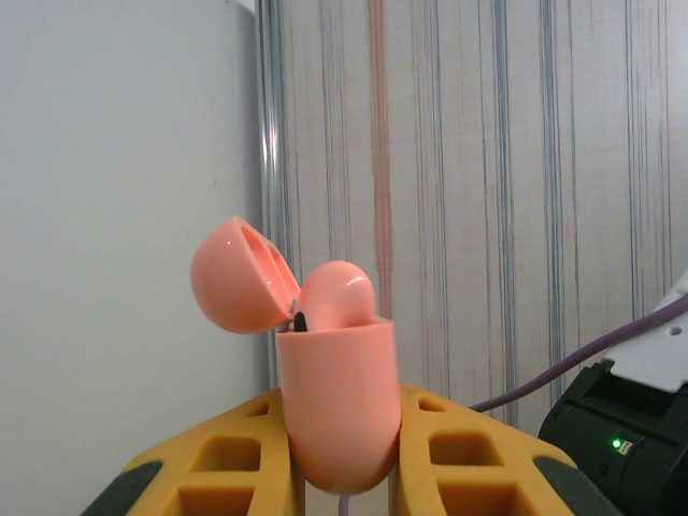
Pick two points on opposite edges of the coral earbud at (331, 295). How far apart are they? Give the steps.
Real span ≈ 1.5 cm
Opposite edges: (297, 300), (373, 290)
Span in pixels = √((373 − 297)² + (300 − 290)²) = 77 px
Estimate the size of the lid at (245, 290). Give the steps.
Real span ≈ 2.0 cm
Opposite edges: (212, 232), (268, 329)
Span in pixels = √((268 − 212)² + (329 − 232)²) = 112 px
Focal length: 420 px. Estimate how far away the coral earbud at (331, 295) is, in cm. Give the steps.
Distance = focal length × real span ÷ span in pixels = 420 × 1.5 ÷ 77 = 8.2 cm
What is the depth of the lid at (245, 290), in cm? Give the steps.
Distance = focal length × real span ÷ span in pixels = 420 × 2.0 ÷ 112 = 7.5 cm
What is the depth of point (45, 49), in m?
0.576
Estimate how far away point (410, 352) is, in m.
0.803
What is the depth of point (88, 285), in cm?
62.8
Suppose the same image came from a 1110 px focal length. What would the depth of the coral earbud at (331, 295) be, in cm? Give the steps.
Distance = focal length × real span ÷ span in pixels = 1110 × 1.5 ÷ 77 = 21.6 cm
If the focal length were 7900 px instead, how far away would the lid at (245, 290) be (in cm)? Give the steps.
Distance = focal length × real span ÷ span in pixels = 7900 × 2.0 ÷ 112 = 141.1 cm
